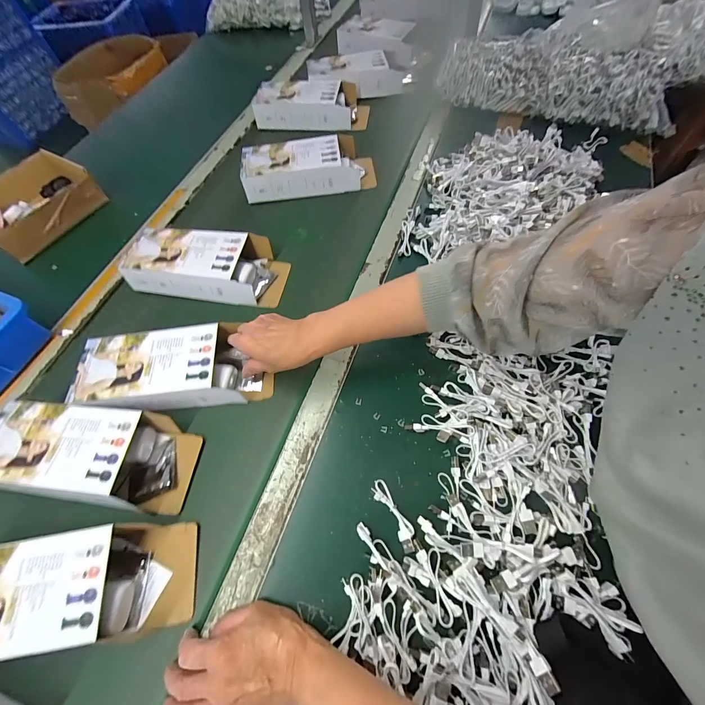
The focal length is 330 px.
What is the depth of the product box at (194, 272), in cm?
54.6
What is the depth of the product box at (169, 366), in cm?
45.6
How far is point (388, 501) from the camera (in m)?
0.360
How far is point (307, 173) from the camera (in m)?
0.615
